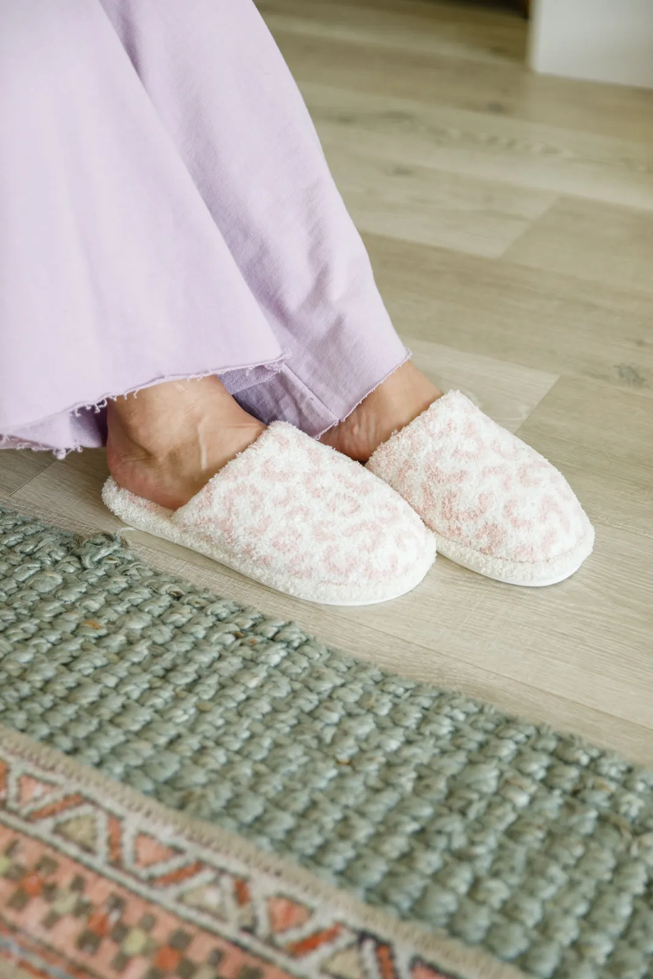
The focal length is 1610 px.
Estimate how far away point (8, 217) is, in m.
0.972
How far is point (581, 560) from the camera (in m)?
1.100
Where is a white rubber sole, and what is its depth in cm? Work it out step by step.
Location: (246, 568)
Endpoints: (104, 503), (404, 595)
Size in pixels = √((404 - 104)² + (595 - 503)²) = 314 px
Real size ≈ 21.7 cm
Depth = focal length · real size / size in pixels = 1610 · 21.7 / 314 = 111.3 cm
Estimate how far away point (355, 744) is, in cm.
96.6
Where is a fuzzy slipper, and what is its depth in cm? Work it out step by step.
Location: (295, 522)
Endpoints: (104, 484), (434, 551)
Size in pixels = √((434 - 104)² + (551 - 484)²) = 337 px
Real size ≈ 22.7 cm
Depth = focal length · real size / size in pixels = 1610 · 22.7 / 337 = 108.4 cm
